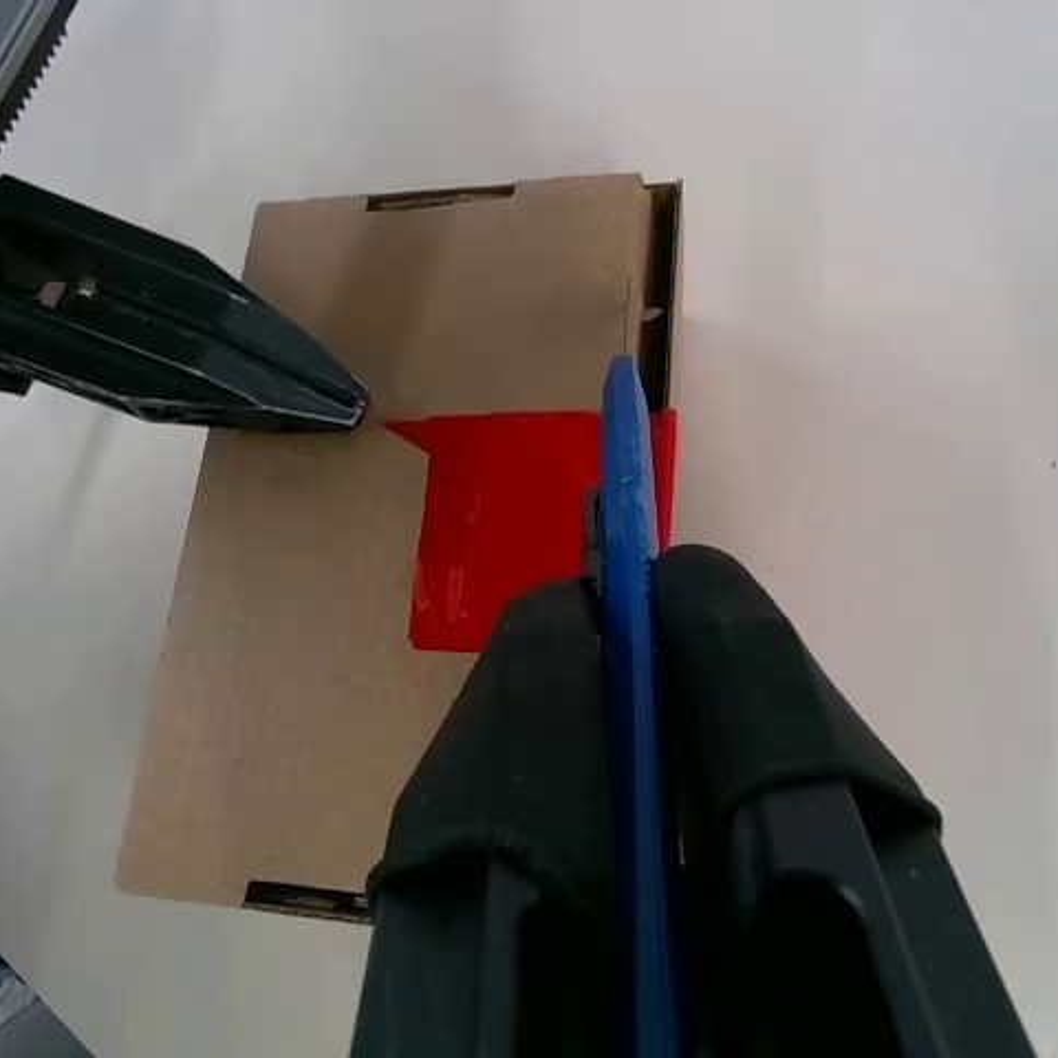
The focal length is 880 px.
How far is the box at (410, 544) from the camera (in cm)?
16.4
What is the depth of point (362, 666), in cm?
15.4
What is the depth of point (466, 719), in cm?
6.7
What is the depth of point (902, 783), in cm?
6.2
